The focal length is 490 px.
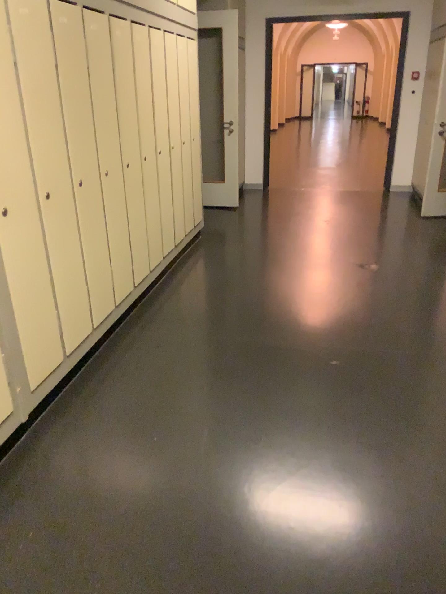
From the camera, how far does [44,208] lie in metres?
2.12

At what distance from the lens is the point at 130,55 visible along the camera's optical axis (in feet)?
9.55

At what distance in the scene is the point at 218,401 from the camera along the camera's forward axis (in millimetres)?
2371

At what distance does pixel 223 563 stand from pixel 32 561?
61 cm

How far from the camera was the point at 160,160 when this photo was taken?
3.58 metres

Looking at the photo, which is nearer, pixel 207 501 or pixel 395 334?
pixel 207 501

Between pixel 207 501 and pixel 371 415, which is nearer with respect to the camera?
pixel 207 501

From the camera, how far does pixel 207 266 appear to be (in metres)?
4.11

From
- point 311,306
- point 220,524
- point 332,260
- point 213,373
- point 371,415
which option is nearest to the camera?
point 220,524

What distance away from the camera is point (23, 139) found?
6.40ft

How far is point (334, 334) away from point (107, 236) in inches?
57.8

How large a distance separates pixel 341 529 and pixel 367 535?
0.08 meters

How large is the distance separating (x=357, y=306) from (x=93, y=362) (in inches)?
70.1

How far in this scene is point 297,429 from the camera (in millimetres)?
2160

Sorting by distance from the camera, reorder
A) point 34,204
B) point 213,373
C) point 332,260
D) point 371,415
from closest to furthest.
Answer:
point 34,204 < point 371,415 < point 213,373 < point 332,260

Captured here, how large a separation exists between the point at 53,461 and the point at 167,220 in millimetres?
2243

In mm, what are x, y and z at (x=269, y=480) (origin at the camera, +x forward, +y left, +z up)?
(1881, -181, -727)

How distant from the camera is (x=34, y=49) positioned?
6.57 feet

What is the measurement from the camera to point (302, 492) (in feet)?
5.98

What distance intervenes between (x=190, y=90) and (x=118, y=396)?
300 cm

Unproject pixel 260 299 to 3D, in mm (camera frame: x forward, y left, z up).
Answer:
(3475, -269, -62)

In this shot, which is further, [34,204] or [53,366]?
[53,366]

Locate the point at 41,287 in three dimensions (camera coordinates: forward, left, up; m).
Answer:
(2.15, 0.79, 0.01)
